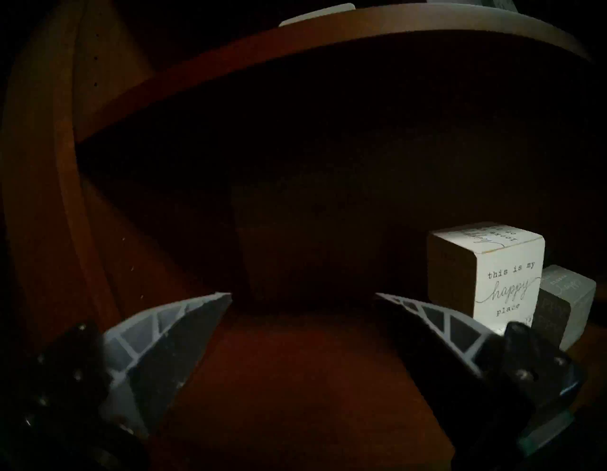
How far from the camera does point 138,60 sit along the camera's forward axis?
0.232 m

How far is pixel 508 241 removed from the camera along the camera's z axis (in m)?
0.162

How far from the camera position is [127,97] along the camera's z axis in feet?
0.438

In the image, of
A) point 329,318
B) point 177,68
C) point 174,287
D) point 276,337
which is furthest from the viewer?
point 329,318

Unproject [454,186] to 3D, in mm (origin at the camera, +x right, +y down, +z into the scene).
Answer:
(251, -79, 357)

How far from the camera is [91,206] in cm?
17.8

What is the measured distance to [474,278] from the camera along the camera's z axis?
161mm

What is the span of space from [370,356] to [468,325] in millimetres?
245

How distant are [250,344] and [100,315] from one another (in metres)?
0.219

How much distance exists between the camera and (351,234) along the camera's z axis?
41.0cm

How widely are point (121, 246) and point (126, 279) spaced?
0.110ft

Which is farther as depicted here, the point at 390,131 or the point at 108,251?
the point at 390,131

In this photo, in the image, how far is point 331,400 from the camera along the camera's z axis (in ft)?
0.734

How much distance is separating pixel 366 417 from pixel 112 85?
1.394ft

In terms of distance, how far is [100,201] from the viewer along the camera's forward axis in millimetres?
187

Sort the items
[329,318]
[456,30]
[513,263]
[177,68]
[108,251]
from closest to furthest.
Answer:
[456,30] < [177,68] < [513,263] < [108,251] < [329,318]

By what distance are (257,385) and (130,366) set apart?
248 mm

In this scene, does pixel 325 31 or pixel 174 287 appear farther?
pixel 174 287

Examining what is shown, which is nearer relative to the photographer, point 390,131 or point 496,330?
point 496,330

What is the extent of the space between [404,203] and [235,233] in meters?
0.312

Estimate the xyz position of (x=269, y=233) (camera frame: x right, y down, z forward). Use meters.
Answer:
(-0.061, -0.002, 0.440)

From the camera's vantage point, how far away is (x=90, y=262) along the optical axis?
0.532 feet

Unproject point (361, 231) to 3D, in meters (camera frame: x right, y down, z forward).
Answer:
(0.107, -0.006, 0.405)
